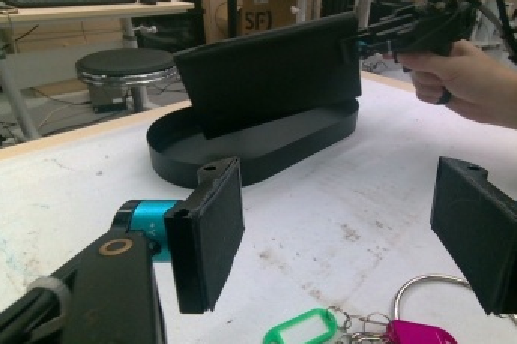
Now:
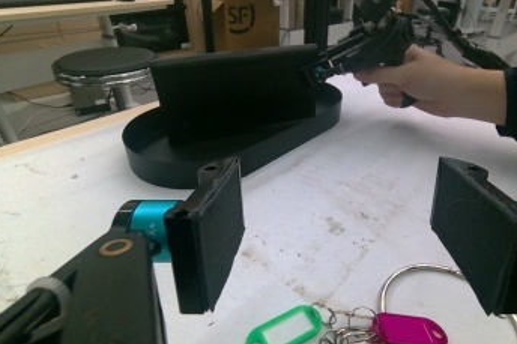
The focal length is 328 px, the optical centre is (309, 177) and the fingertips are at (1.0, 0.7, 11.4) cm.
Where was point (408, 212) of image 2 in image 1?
[421, 223]
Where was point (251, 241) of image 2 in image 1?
[268, 243]
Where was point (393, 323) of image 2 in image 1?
[406, 331]
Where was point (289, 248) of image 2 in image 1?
[305, 252]
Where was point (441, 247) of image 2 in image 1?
[445, 251]
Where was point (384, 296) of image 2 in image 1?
[398, 303]
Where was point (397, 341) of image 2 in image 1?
out of view
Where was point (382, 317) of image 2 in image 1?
[396, 324]
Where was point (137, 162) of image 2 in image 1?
[159, 162]
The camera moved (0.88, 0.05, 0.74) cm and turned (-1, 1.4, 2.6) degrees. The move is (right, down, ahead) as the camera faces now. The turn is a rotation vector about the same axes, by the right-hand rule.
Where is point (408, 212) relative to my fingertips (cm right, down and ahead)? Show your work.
In image 1: (421, 223)
Lens distortion: small
Without the rotation = (421, 223) rotated by (1, -1.4, -2.6) degrees = (414, 212)
Shift in x = 414 - 408 = 6 px, too small to triangulate
Depth: about 29.6 cm
Right of the camera = (x - centre x) * depth / focal length = (408 - 309) * 29.6 / 328 = 8.9 cm
Down from the camera = (y - centre y) * depth / focal length = (212 - 177) * 29.6 / 328 = 3.2 cm
From the fingertips = (right, down, depth) - fingertips = (8.9, 3.2, 29.6) - (1.0, 0.7, 11.4) = (7.9, 2.5, 18.2) cm
Between the fingers? no
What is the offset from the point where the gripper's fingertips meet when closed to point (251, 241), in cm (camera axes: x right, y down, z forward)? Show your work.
In image 1: (268, 243)
Lens distortion: small
Without the rotation = (268, 243) rotated by (1, -1.4, -2.6) degrees = (263, 239)
Shift in x = 263 - 251 = 12 px
Pixels from centre = 263 - 309 = -46 px
Depth = (focal length * move right - pixels from centre * move ahead) / shift = (328 * 0.88 - (-46) * 0.74) / 12 = (288.64 - (-34.04)) / 12 = 322.68 / 12 = 26.9 cm
Right of the camera = (x - centre x) * depth / focal length = (251 - 309) * 26.9 / 328 = -4.8 cm
Down from the camera = (y - centre y) * depth / focal length = (241 - 177) * 26.9 / 328 = 5.2 cm
From the fingertips = (right, down, depth) - fingertips = (-4.8, 5.2, 26.9) - (1.0, 0.7, 11.4) = (-5.8, 4.5, 15.5) cm
Between the fingers? no
